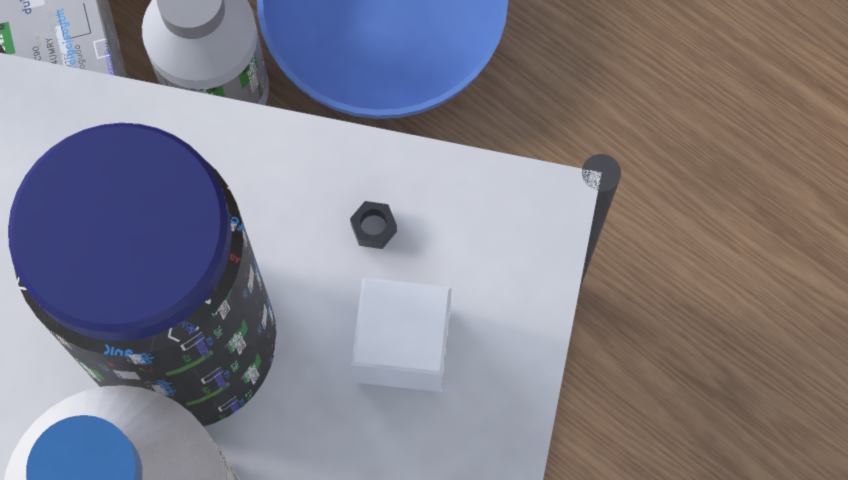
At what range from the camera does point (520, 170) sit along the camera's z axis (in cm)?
66.3

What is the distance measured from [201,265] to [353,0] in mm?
415

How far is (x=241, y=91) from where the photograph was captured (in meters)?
0.824

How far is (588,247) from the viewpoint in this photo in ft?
2.419

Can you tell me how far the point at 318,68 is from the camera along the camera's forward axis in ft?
2.844

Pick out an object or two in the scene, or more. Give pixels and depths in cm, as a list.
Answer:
- block [401,334]: 60.9 cm
- jar [144,268]: 49.2 cm

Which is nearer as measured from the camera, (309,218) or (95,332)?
(95,332)

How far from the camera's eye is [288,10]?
2.850 ft

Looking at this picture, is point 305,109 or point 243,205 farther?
point 305,109

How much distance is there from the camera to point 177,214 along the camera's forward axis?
1.629 ft

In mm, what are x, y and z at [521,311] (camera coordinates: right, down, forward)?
(38, 28, 646)

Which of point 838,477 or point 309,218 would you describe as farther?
point 838,477

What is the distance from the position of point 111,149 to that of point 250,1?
1.307 ft

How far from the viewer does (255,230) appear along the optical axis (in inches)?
25.79

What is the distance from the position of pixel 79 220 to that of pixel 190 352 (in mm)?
57

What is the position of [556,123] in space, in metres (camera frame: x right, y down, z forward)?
(0.069, -0.060, 0.869)

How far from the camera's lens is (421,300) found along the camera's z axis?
613 millimetres

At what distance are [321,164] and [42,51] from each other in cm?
20.7
